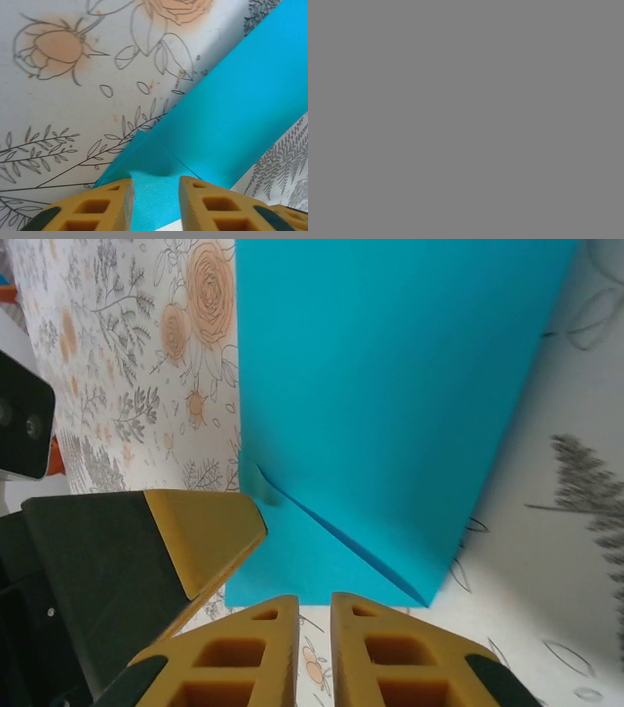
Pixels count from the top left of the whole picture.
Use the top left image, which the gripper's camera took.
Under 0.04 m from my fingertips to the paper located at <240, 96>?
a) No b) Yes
a
